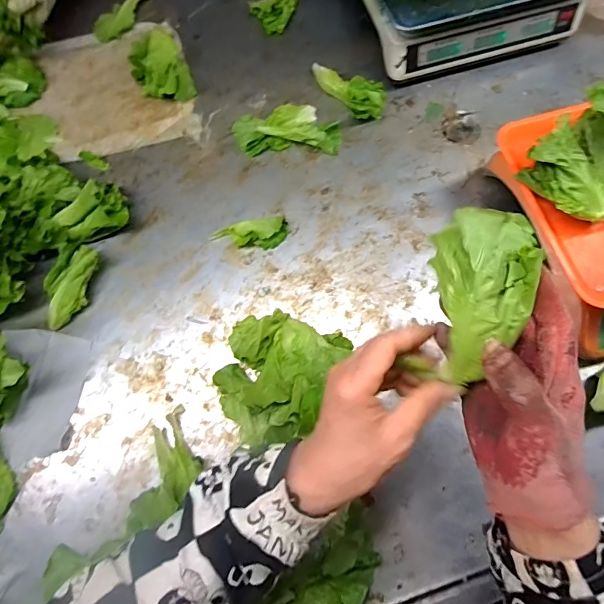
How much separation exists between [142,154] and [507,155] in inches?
20.36

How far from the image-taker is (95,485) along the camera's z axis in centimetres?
53.0

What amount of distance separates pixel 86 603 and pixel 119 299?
350mm

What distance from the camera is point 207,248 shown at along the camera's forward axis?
589mm

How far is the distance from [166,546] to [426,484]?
292mm

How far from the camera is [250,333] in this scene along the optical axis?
52.2cm

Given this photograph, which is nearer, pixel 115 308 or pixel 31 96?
pixel 115 308

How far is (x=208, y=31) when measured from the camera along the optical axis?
2.272 ft

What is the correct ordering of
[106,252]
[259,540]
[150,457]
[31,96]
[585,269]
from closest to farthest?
[259,540], [585,269], [150,457], [106,252], [31,96]

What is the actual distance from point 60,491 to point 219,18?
74.2 centimetres

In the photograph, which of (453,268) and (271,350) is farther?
(271,350)

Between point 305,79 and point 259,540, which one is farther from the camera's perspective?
point 305,79

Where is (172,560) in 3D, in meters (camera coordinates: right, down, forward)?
(-0.085, 0.171, 0.309)

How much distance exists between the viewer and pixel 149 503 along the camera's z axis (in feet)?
1.585

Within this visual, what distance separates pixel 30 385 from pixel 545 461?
0.573 m

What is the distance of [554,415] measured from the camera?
0.243 metres

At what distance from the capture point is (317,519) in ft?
1.003

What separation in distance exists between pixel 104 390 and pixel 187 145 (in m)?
0.363

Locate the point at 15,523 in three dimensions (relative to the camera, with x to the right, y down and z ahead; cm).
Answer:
(-31.9, 24.4, 52.6)

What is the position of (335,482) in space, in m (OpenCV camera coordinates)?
(0.024, 0.120, 0.297)

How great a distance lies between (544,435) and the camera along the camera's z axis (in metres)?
0.241

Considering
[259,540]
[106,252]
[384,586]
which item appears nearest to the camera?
[259,540]

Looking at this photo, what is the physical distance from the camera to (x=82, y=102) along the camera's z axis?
0.672 meters
